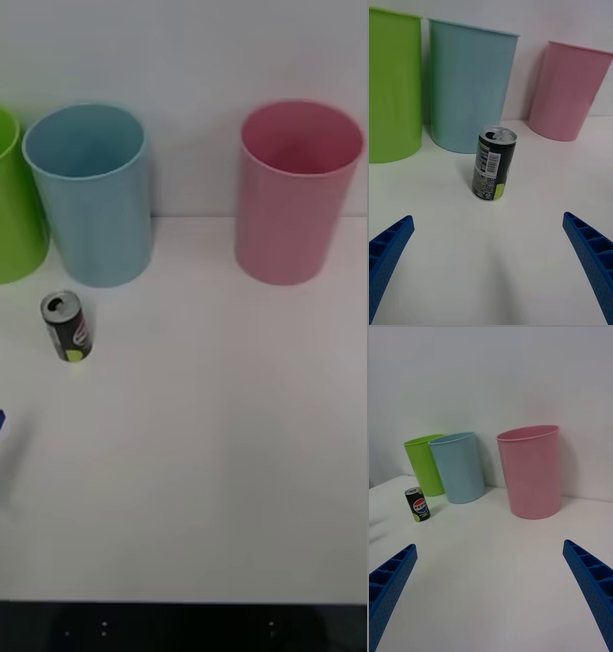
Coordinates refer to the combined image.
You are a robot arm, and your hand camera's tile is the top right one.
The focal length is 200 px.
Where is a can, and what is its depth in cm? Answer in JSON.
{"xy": [493, 163], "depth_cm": 27.1}
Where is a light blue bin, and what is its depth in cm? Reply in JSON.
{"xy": [472, 83], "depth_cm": 33.6}
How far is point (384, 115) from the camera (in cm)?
30.3
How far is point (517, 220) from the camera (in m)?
0.282
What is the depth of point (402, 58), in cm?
28.1
